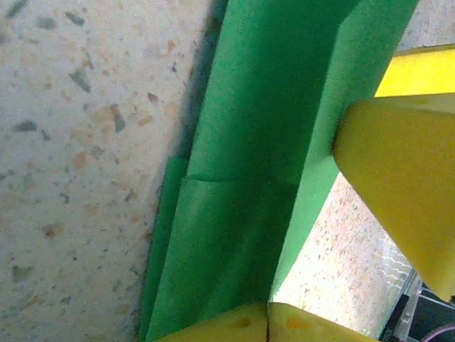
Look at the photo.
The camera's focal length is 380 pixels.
Query: To point the jaws dead-on at the green paper at column 289, row 66, how much should they move horizontally and vertically in the gripper frame? Answer in cm. Count right and up as positive.
Result: [+0.4, +5.9]
Query: How far is the green paper at column 289, row 66 from me, looking through this camera? Answer in cm.
Result: 7.8
